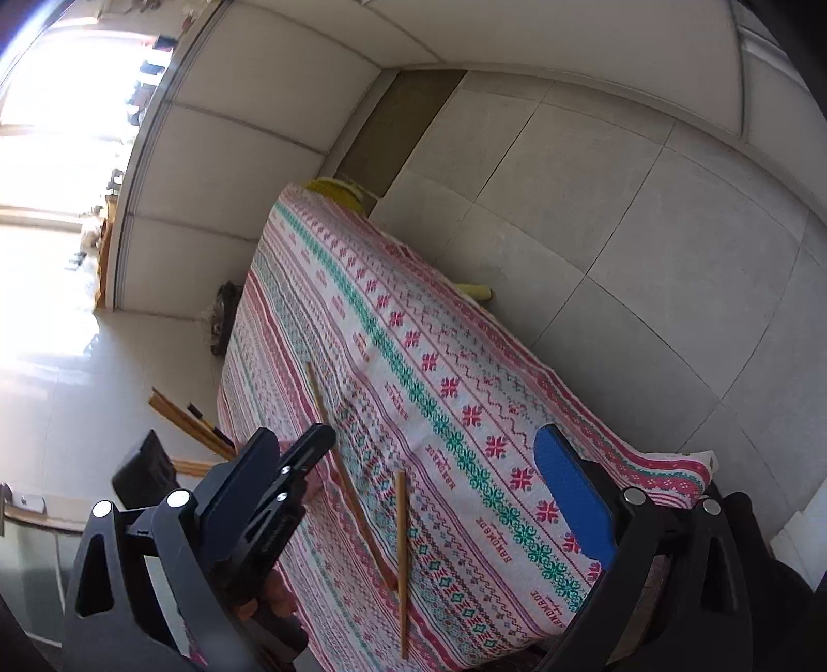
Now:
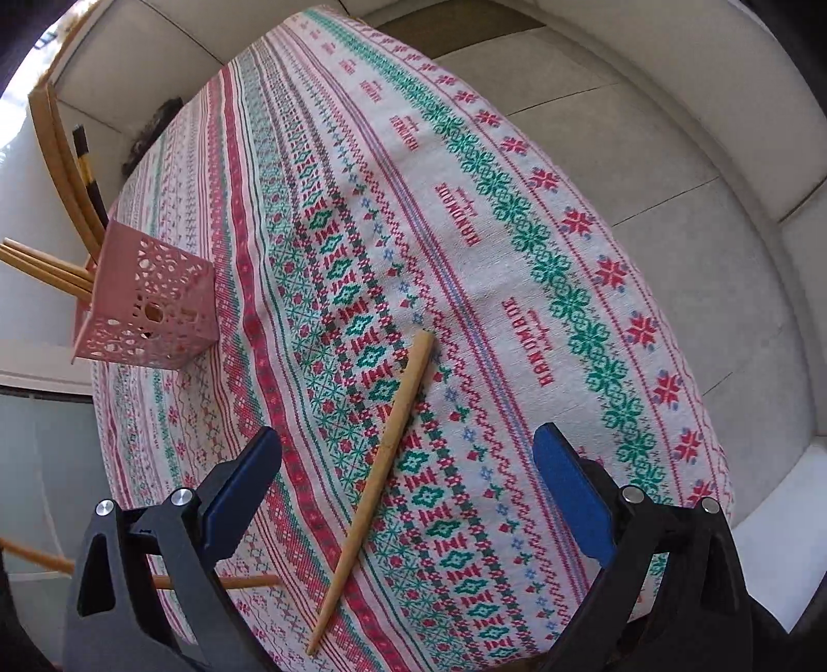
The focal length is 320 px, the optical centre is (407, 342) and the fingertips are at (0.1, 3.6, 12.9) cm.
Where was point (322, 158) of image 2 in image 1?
[333, 370]
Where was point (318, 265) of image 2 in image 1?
[352, 440]
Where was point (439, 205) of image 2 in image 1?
[388, 398]
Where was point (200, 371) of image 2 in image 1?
[319, 503]
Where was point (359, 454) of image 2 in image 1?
[394, 533]
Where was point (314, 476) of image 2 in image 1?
[380, 547]
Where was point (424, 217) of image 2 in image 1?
[384, 407]
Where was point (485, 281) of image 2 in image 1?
[416, 438]
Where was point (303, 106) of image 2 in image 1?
[311, 322]
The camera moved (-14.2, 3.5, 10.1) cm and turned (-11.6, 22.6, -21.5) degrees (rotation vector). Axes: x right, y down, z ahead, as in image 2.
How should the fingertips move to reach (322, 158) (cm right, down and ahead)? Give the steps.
In image 1: (333, 370)
Lens distortion: too large to triangulate
Depth by eye ~ 18.4 cm
Right of the camera ~ -5.8 cm
Down from the camera ~ -12.3 cm
From the fingertips = (right, down, depth) - fingertips = (-5.8, -12.3, 18.4) - (0.1, 3.6, 12.9) = (-5.9, -15.9, 5.5) cm
Between the fingers? no
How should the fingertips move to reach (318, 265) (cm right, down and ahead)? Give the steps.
In image 1: (352, 440)
Lens distortion: small
Without the rotation = (352, 440) rotated by (11.6, -22.6, 21.5) degrees = (185, 328)
Shift in x = 185 - 318 = -133 px
Pixels from centre = 185 - 407 = -222 px
Depth = (focal length * move right - pixels from centre * move ahead) / shift = (320 * (-14.2) - (-222) * 10.1) / (-133) = (-4544 - (-2242.2)) / (-133) = -2301.8 / (-133) = 17.3 cm
Right of the camera ~ -5.1 cm
Down from the camera ~ -4.3 cm
From the fingertips = (right, down, depth) - fingertips = (-5.1, -4.3, 17.3) - (0.1, 3.6, 12.9) = (-5.2, -7.9, 4.4) cm
Between the fingers? no
